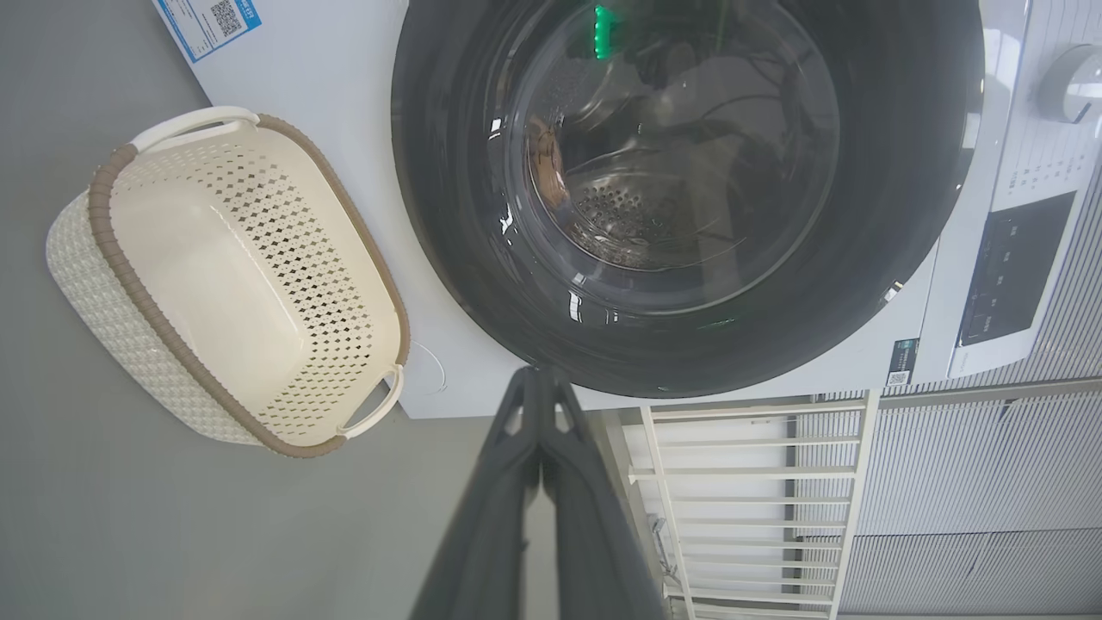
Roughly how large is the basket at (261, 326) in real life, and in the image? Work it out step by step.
Actual span: about 27.4 cm
Opposite edges: (136, 138), (340, 445)
Span in pixels = sqrt((340 - 136)^2 + (445 - 138)^2) = 369 px
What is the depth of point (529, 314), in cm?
44.0
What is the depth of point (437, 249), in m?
0.412
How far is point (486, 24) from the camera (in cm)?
31.5
